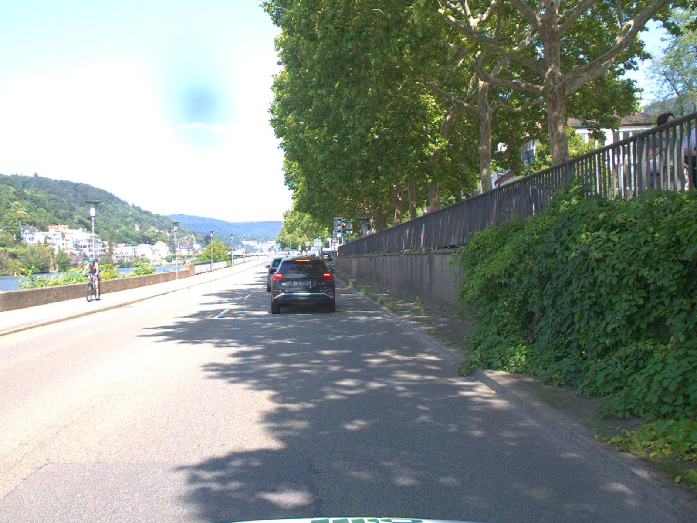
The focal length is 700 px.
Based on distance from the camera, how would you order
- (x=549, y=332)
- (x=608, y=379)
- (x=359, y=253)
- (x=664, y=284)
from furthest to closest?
(x=359, y=253), (x=549, y=332), (x=608, y=379), (x=664, y=284)

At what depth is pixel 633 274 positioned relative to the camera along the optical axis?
668 centimetres

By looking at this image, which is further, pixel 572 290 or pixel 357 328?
pixel 357 328

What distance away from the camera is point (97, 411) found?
7.15 metres

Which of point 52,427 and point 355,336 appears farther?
point 355,336

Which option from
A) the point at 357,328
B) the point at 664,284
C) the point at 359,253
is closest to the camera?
the point at 664,284

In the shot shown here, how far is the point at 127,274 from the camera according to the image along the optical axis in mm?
42554

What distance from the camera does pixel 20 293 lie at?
2400cm

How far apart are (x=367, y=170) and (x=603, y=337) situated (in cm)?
2700

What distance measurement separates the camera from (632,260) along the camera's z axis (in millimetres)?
6680

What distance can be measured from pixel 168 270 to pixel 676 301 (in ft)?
178

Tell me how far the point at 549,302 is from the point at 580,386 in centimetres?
144

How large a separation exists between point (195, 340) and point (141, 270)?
119 ft

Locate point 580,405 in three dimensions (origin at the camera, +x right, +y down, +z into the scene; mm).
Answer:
(2126, 1256, 6517)

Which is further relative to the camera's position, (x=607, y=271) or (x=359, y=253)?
(x=359, y=253)

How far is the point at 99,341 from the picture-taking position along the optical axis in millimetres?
13967

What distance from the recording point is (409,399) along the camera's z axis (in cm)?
768

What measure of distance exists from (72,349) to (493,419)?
8938 millimetres

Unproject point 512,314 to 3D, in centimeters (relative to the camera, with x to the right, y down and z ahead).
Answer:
(223, 69, 961)

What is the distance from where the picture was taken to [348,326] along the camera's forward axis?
51.1ft

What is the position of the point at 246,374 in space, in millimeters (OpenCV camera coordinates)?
(-1372, 1444, 9397)

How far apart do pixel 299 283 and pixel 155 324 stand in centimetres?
385

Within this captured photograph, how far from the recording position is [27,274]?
29856mm
